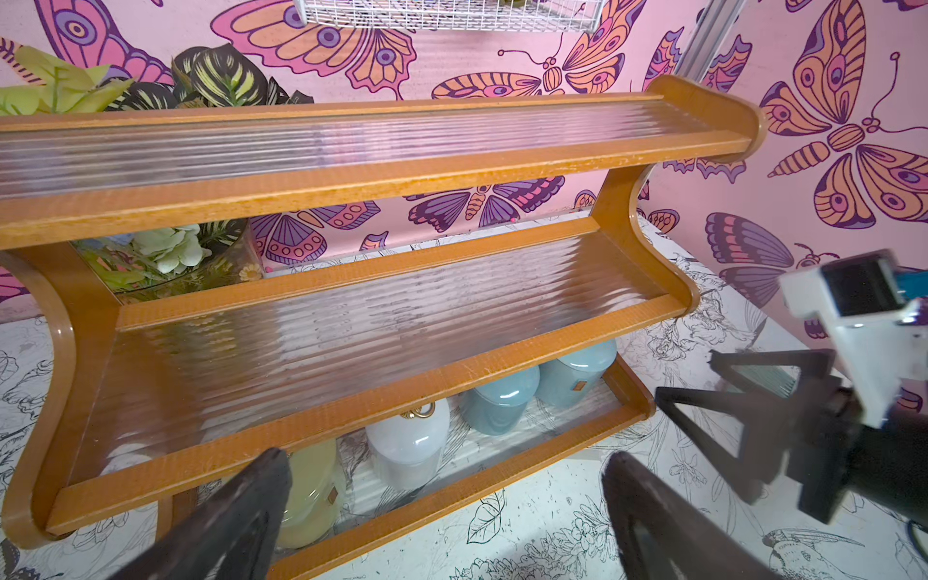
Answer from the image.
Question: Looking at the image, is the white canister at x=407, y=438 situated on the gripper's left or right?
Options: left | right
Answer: left

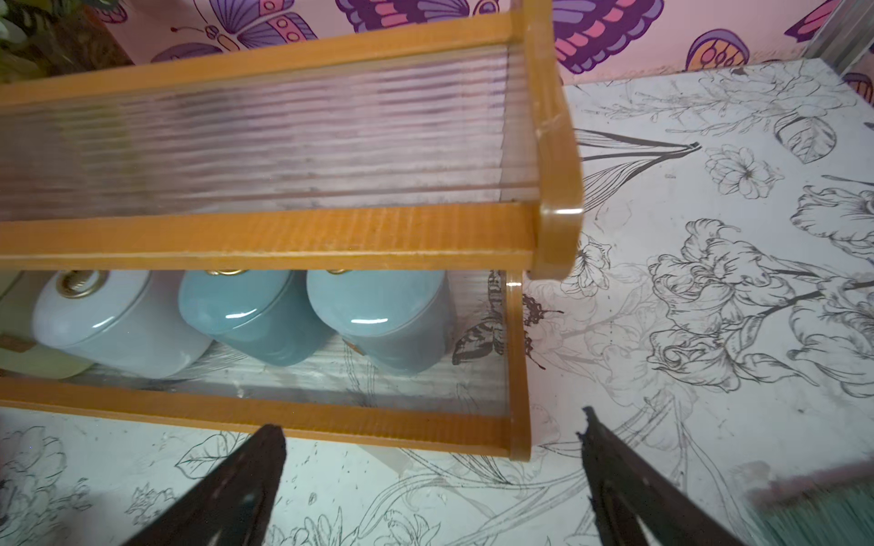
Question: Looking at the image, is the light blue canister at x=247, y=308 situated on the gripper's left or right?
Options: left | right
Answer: left

